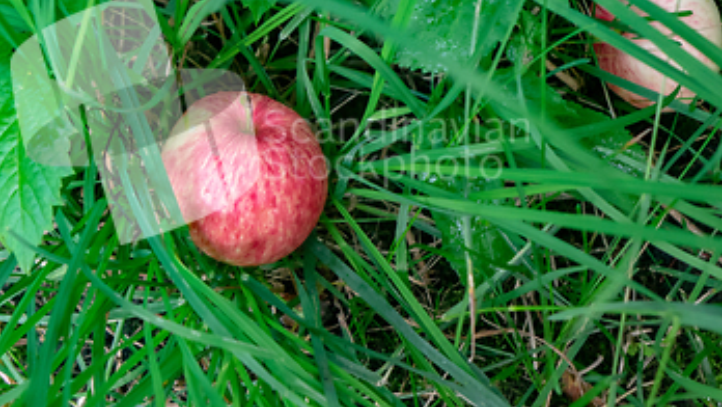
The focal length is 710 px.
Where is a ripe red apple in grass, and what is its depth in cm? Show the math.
Position in the image: (245, 177)
Edges: (210, 96), (281, 258)
Span in the image = √((281 − 210)² + (258 − 96)²) = 177 px
True span ≈ 7.2 cm
Depth = focal length × true span / span in the image = 710 × 7.2 / 177 = 28.9 cm
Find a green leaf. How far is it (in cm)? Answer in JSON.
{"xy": [9, 171], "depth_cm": 26.8}
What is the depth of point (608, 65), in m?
0.345
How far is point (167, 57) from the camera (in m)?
0.315
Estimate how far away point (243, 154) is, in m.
0.283
